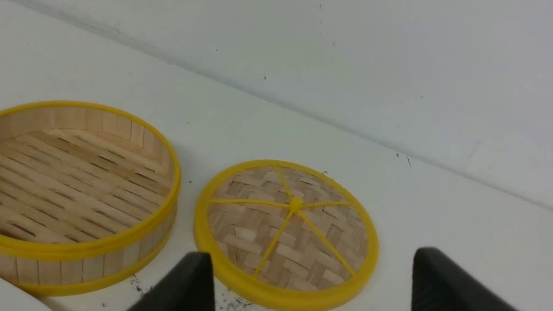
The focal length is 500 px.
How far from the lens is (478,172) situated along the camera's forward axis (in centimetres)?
77.2

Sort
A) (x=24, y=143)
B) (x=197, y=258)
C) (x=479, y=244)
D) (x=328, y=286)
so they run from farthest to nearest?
(x=479, y=244) > (x=24, y=143) > (x=328, y=286) > (x=197, y=258)

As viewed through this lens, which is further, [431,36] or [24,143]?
[431,36]

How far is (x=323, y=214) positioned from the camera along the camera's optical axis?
0.590 metres

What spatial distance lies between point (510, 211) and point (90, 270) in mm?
582

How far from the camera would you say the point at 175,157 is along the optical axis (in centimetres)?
56.1

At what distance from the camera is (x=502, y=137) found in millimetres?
729

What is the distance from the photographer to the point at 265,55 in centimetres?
77.9

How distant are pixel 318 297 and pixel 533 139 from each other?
42.1 cm

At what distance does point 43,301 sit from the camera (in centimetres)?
46.4

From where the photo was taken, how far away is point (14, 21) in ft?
2.688

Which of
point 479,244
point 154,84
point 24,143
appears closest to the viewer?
point 24,143

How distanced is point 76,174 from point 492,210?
0.563 m

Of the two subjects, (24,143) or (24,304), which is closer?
(24,304)

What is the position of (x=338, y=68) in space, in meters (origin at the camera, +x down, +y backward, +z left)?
(-0.131, -0.752, -0.093)

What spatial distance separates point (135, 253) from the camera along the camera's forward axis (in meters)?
0.489

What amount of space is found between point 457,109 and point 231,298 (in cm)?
43.5

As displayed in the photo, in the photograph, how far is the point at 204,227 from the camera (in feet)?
1.804

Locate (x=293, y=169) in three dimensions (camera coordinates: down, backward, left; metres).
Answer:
(0.019, -0.652, -0.023)

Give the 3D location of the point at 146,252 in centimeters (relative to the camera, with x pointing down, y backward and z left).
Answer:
(9.7, -50.4, 12.9)

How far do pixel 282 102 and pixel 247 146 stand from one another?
138 millimetres

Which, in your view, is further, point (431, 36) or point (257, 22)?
point (257, 22)

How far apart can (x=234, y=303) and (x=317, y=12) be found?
422 mm
